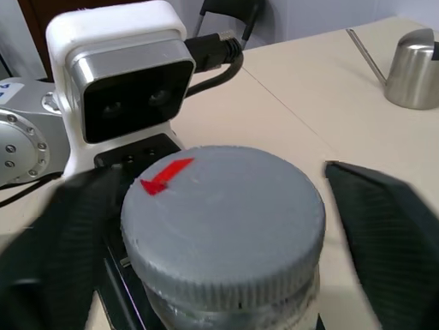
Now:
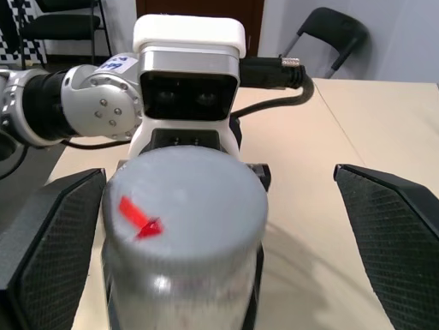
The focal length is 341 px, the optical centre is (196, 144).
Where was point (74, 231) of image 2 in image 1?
on the gripper
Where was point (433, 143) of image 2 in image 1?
[358, 86]
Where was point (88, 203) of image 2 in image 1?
on the gripper
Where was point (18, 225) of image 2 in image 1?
on the gripper
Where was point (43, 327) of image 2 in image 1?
on the gripper
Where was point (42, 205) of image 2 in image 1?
on the gripper
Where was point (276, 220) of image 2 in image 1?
hidden
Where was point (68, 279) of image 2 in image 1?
on the gripper
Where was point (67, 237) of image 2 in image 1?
on the gripper
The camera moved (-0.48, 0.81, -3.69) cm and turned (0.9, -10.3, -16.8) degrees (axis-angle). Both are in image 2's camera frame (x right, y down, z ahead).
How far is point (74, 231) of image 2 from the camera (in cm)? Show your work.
In image 1: it moves with the camera, so can't triangulate
Estimated depth: about 7.6 cm
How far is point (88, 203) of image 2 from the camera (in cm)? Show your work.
In image 1: it moves with the camera, so can't triangulate
Estimated depth: about 8.7 cm
